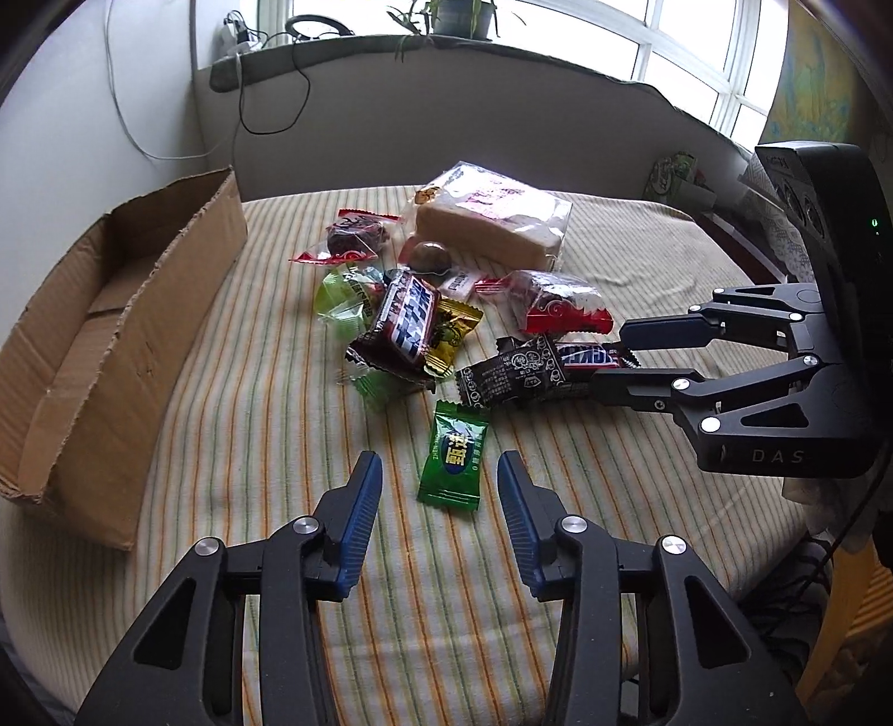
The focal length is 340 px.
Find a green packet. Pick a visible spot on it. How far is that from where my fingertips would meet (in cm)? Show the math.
Where the fingertips would meet: at (439, 460), depth ≈ 13.1 cm
Green packet: at (451, 474), depth ≈ 13.5 cm
Forward = object depth - fingertip depth = 13.5 - 13.1 = 0.4 cm
Right of the fingertips ≈ 0.5 cm
Down from the fingertips ≈ 0.7 cm
Straight-line distance = √(forward² + right² + down²) = √(0.4² + 0.5² + 0.7²) = 0.9 cm
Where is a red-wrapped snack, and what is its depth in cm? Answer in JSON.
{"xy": [553, 303], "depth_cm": 16.3}
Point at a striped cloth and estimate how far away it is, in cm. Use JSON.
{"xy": [438, 636], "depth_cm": 9.8}
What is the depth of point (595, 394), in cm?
15.1
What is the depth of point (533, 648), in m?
0.096
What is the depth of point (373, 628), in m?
0.098
